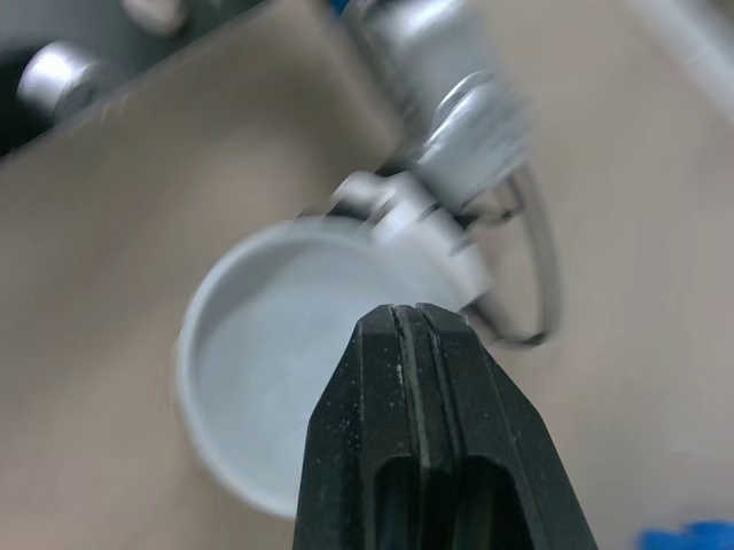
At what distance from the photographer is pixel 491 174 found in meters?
0.204

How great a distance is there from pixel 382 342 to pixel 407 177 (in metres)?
0.129

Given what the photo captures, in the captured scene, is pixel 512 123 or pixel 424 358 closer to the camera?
pixel 424 358

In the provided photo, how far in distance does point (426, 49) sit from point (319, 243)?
4.85 inches

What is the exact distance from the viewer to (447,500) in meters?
0.058

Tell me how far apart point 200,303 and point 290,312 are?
0.025 metres

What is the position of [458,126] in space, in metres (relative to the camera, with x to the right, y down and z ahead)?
(0.040, -0.067, 0.197)

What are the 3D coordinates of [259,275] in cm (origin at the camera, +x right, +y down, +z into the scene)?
(-3.0, 0.0, 12.5)

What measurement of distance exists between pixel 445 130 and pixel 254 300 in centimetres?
12.1

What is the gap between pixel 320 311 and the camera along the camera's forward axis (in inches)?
5.24

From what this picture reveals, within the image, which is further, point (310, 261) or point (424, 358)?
point (310, 261)

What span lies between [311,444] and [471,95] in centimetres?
18.2

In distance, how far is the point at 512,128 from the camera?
206 mm

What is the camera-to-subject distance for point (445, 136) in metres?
0.196

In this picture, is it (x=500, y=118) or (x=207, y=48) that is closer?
(x=500, y=118)

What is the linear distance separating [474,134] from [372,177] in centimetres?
5.1

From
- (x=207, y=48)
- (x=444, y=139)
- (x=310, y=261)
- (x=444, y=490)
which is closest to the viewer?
(x=444, y=490)

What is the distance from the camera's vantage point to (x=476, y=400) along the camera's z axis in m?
0.062

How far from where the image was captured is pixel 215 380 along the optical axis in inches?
4.54

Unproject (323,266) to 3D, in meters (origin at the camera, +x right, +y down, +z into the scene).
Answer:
(-0.013, -0.003, 0.135)

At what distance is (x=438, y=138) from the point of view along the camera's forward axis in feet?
0.646

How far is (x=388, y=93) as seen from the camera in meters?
0.230

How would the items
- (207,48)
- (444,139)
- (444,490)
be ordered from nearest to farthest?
1. (444,490)
2. (444,139)
3. (207,48)
